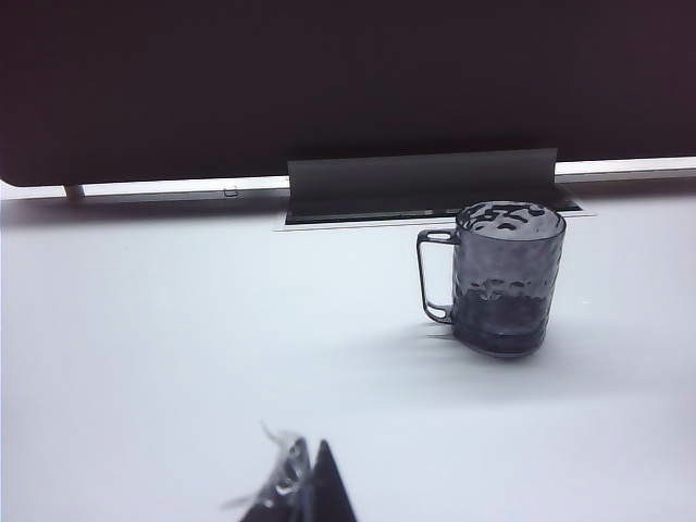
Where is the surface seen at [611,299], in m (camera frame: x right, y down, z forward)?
(0.225, 0.033, 0.440)

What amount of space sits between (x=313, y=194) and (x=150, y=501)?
472 mm

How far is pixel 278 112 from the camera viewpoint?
26.46 inches

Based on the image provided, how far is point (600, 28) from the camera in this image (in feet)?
2.063

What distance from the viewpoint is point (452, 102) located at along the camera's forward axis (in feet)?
2.195

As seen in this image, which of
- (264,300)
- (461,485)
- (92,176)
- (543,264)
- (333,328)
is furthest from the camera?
(92,176)

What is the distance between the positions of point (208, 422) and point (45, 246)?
40.0cm

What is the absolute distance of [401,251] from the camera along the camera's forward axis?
54.1cm

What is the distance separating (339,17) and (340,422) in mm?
507

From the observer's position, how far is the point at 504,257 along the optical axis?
340 mm

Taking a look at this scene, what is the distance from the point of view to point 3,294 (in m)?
0.491

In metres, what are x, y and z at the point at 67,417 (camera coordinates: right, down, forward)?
(-0.196, 0.105, 0.337)

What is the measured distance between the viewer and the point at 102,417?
0.336 m

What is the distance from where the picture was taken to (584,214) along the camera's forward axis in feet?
2.006

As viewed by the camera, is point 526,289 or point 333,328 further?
point 333,328

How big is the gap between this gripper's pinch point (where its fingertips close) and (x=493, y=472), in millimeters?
225

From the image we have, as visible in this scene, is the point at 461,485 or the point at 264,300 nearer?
the point at 461,485

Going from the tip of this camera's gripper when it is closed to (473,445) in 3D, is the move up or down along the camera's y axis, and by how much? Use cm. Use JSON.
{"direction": "down", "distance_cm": 7.4}

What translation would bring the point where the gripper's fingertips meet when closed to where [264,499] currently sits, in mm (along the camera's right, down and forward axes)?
(-42, 93, 179)

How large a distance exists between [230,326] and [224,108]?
1.194ft

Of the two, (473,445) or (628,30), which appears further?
(628,30)

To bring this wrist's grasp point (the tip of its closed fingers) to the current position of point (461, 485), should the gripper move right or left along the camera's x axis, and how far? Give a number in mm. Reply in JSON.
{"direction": "right", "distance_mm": 68}

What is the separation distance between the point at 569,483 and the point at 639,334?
0.172 meters

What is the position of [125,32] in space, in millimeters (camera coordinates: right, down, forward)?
(-291, -289, 622)

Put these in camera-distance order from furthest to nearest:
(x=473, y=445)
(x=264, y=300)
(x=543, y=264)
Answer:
1. (x=264, y=300)
2. (x=543, y=264)
3. (x=473, y=445)

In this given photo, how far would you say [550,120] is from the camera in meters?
0.682

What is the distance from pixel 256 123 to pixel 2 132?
1.138 ft
